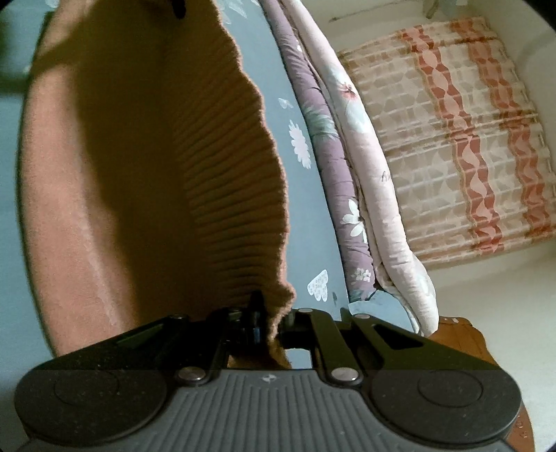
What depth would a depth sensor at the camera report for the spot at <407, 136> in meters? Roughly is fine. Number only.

1.9

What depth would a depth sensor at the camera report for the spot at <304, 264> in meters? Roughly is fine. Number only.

0.5

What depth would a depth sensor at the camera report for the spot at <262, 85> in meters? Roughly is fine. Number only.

0.6

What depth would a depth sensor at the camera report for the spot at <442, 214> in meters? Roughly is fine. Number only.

1.9

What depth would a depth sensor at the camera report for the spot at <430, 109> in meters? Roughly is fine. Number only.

1.8

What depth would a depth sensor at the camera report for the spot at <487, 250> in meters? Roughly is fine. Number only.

1.7

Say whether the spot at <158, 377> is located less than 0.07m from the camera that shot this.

Yes.

